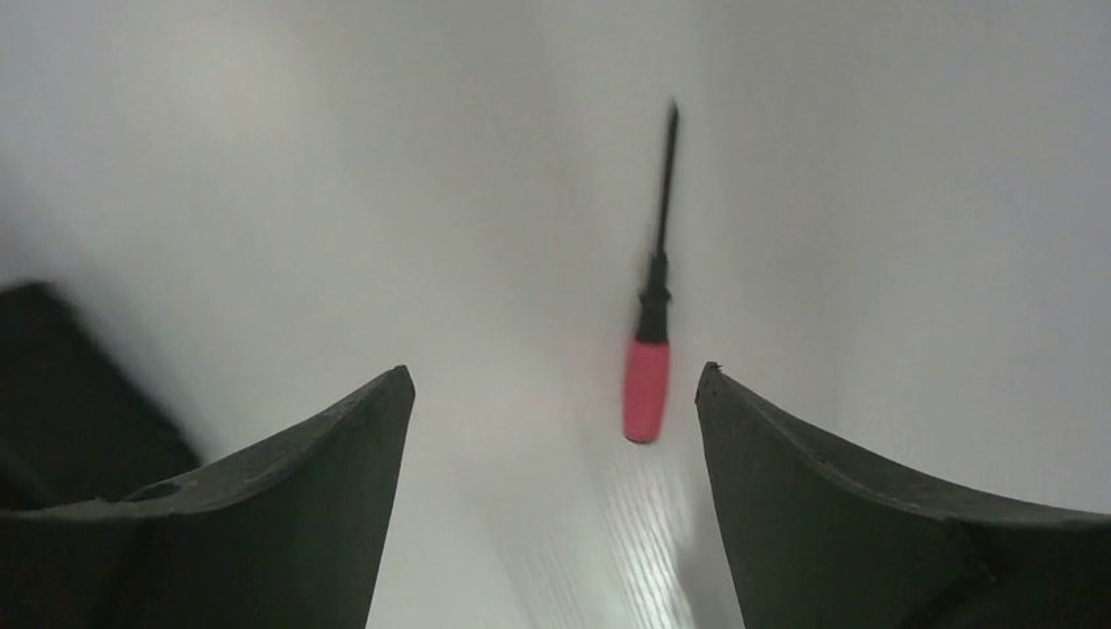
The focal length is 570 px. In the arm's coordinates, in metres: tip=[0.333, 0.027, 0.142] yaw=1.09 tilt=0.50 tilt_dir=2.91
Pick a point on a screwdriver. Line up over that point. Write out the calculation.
Screwdriver: pixel (650, 350)
Going straight down, the gripper lands at: (592, 238)
Offset right in the image ≈ 0.030 m
Offset up in the image ≈ -0.052 m
Image right, in the arm's axes = (cos(yaw), sin(yaw)) = (cos(1.09), sin(1.09)) = (0.462, 0.887)
Image up, in the arm's axes = (-sin(yaw), cos(yaw)) = (-0.887, 0.462)
Move = offset right × image right + offset up × image up = 0.030 × (0.462, 0.887) + (-0.052) × (-0.887, 0.462) = (0.060, 0.003) m
Target = tip + move = (0.333, 0.027) + (0.060, 0.003) = (0.393, 0.030) m
Length of the move = √(0.060² + 0.003²) = 0.060 m
Lined up before moving (within 0.02 m)? 0.060 ≥ 0.02, so no
